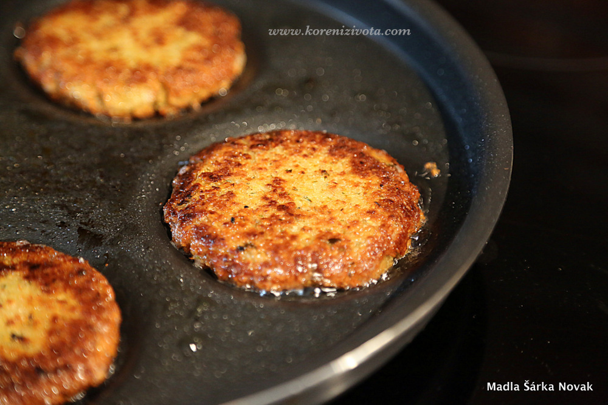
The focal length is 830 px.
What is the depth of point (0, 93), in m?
0.325
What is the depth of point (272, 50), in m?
0.355
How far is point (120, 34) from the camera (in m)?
0.344
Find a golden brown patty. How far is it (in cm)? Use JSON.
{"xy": [293, 211], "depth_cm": 26.7}
